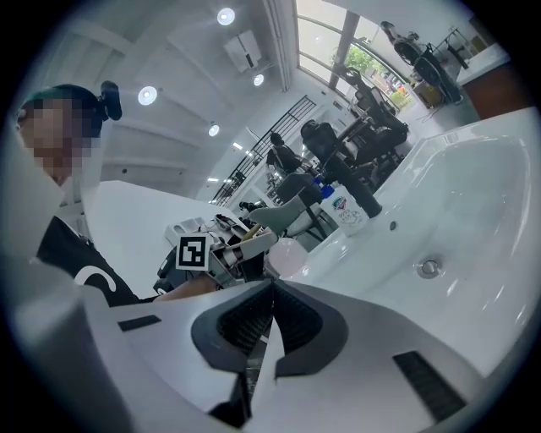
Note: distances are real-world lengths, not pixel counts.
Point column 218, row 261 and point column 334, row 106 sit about 22 ft from each other.
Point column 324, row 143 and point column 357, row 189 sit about 5 ft from each other.
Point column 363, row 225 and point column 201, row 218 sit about 11 ft from each other.
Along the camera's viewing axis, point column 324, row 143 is 5 ft out.
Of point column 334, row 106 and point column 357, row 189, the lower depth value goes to point column 357, row 189.
